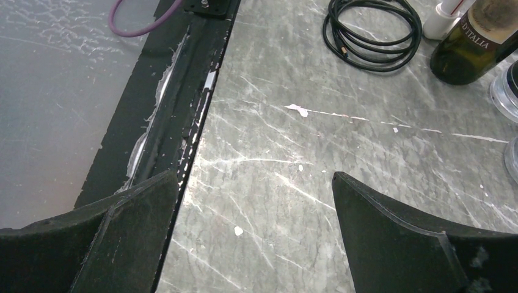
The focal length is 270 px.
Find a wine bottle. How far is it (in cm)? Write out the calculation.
Position in the image: (479, 43)
Edge pixels: (458, 22), (502, 59)
Size in pixels = sqrt((502 - 458)**2 + (59 - 22)**2) = 57 px
Real size ~ 7.4 cm
Depth = focal length * real size / size in pixels = 270 * 7.4 / 57 = 35.1 cm
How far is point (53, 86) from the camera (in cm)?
36.7
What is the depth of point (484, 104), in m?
0.376
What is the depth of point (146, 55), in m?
0.390
